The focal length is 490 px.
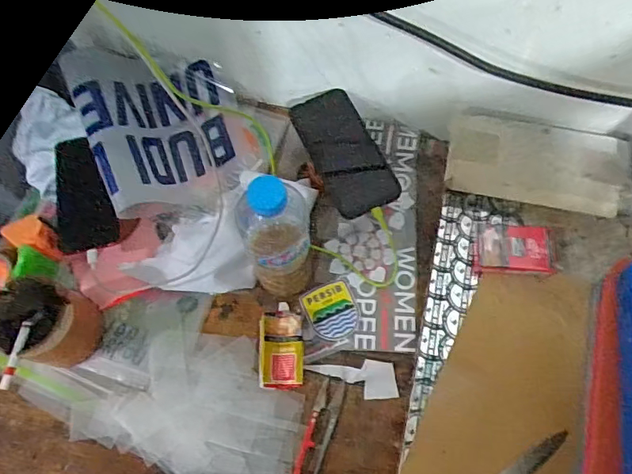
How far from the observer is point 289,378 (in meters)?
0.557

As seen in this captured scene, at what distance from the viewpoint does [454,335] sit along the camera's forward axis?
529mm

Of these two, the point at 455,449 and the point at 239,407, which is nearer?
the point at 455,449

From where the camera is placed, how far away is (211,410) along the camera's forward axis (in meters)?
0.554

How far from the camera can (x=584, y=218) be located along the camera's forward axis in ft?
1.883

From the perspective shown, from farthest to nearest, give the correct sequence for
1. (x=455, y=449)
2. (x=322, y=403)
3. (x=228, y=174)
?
1. (x=228, y=174)
2. (x=322, y=403)
3. (x=455, y=449)

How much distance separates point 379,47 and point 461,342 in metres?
0.343

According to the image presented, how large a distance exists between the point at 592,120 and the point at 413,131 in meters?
0.215

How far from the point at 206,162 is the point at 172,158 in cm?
4.6

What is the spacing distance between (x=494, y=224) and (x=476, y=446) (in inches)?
9.33

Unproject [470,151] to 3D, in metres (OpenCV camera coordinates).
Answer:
(0.181, -0.100, 0.581)

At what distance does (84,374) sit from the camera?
58.5 cm

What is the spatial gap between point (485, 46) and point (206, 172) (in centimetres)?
37.9

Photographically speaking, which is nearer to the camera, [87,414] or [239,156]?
[87,414]

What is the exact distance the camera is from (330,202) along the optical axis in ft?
2.082

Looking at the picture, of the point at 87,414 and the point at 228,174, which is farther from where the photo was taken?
the point at 228,174

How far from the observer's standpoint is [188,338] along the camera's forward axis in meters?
0.589

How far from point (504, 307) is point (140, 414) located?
42.3 cm

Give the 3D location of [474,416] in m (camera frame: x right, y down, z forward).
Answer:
(0.159, 0.180, 0.496)

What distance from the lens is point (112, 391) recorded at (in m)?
0.575

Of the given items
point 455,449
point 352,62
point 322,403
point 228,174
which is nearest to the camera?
point 455,449

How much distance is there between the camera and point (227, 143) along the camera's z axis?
695mm

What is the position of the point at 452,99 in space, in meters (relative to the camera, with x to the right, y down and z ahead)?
(0.171, -0.172, 0.619)
